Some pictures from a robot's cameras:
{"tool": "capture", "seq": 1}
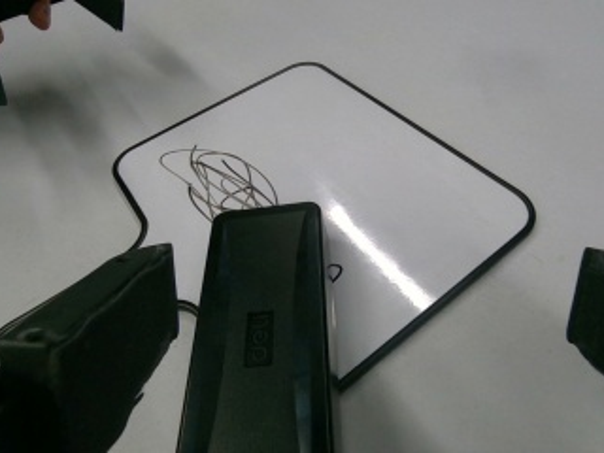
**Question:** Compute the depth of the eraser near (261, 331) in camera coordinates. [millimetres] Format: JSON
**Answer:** {"value_mm": 148}

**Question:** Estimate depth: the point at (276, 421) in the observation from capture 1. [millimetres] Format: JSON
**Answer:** {"value_mm": 128}

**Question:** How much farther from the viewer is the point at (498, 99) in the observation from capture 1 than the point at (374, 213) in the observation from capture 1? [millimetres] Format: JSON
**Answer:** {"value_mm": 42}

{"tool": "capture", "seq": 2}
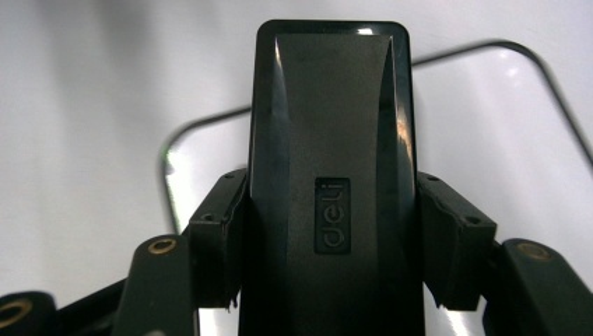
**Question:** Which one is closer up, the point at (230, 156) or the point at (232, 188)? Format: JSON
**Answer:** {"value": "point at (232, 188)"}

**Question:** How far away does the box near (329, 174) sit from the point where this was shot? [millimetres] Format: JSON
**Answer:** {"value_mm": 78}

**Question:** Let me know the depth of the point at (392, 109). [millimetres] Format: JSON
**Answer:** {"value_mm": 81}

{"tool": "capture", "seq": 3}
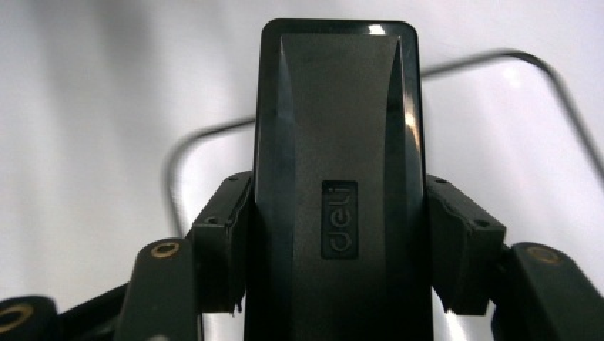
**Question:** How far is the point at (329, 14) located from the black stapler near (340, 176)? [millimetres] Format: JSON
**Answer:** {"value_mm": 89}

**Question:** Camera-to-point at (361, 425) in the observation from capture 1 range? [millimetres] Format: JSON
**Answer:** {"value_mm": 152}

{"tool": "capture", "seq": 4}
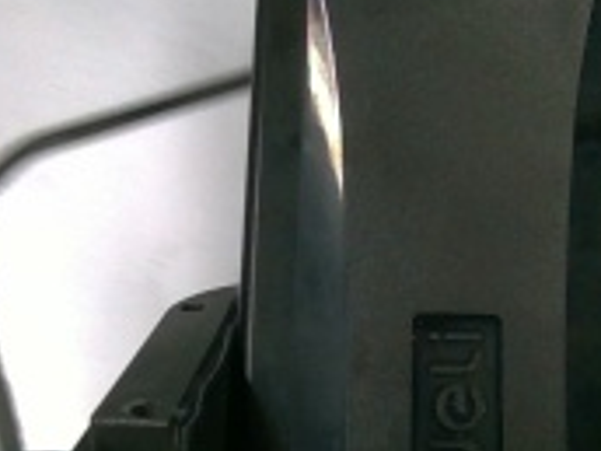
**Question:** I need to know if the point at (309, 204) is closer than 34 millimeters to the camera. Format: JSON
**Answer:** {"value": false}

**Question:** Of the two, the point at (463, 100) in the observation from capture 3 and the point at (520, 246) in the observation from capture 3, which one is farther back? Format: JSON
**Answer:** {"value": "point at (463, 100) in the observation from capture 3"}

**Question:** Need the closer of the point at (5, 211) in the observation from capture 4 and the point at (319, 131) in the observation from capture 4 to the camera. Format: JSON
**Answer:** {"value": "point at (319, 131) in the observation from capture 4"}

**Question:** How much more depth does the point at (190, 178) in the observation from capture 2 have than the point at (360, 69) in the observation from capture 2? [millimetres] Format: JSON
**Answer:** {"value_mm": 32}

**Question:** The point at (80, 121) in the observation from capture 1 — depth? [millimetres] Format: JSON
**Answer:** {"value_mm": 311}

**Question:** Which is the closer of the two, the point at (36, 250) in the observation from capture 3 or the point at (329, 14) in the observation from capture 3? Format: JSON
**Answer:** {"value": "point at (36, 250) in the observation from capture 3"}

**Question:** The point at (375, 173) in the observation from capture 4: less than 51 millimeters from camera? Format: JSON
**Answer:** {"value": false}

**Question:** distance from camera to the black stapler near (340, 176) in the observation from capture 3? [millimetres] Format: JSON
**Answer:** {"value_mm": 78}

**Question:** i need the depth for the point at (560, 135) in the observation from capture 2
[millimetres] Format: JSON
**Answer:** {"value_mm": 121}

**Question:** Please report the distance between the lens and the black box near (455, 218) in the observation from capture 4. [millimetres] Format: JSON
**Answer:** {"value_mm": 79}

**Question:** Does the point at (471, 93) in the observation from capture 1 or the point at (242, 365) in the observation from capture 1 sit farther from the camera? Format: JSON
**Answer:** {"value": "point at (471, 93) in the observation from capture 1"}

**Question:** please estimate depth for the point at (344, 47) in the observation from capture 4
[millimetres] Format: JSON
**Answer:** {"value_mm": 84}

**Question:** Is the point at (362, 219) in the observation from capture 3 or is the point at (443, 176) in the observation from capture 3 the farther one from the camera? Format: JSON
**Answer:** {"value": "point at (443, 176) in the observation from capture 3"}

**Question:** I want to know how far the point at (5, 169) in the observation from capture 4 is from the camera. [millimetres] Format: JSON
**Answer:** {"value_mm": 121}

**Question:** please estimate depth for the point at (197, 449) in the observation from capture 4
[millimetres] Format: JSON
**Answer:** {"value_mm": 64}

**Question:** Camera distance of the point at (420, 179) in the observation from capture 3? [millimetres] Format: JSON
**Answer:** {"value_mm": 78}

